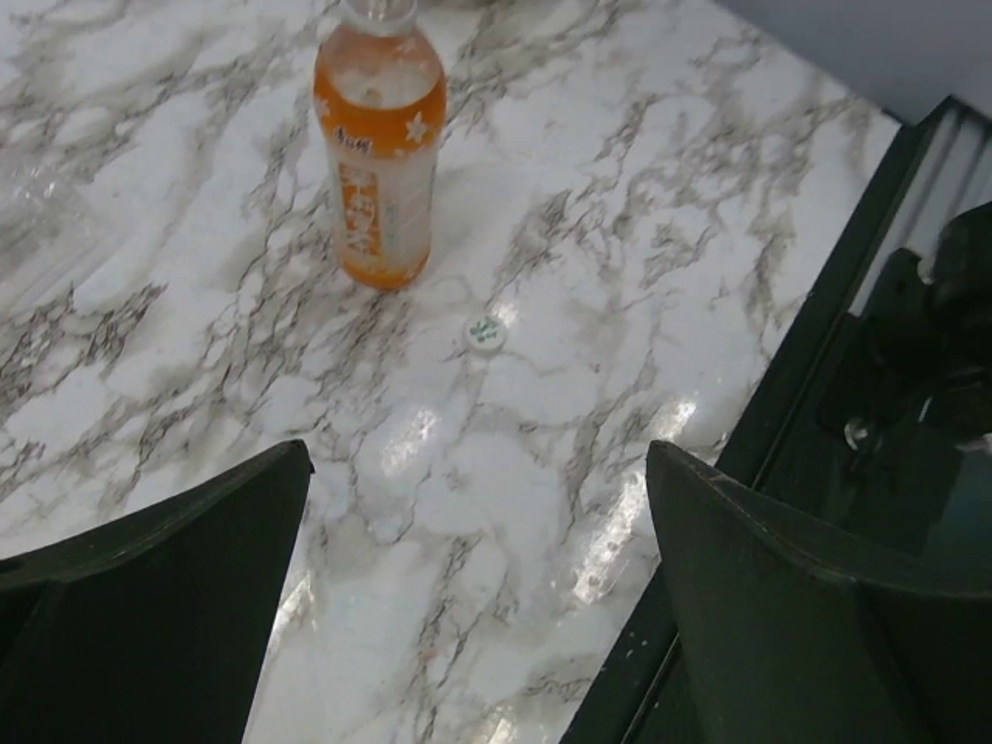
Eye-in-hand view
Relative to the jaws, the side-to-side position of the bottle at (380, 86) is 1.8 inches left.
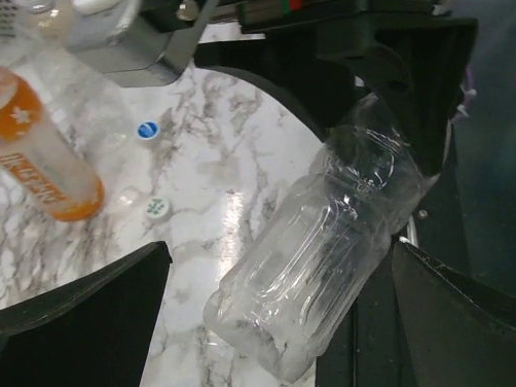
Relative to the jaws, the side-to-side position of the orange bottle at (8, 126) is 8.4 inches left.
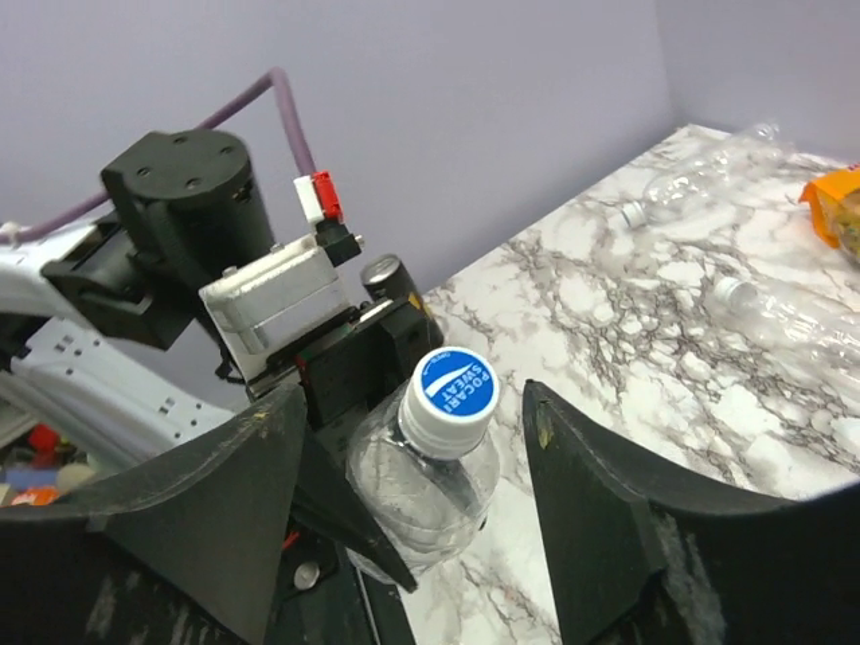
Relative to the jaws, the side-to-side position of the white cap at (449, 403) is 0.4 inches right.
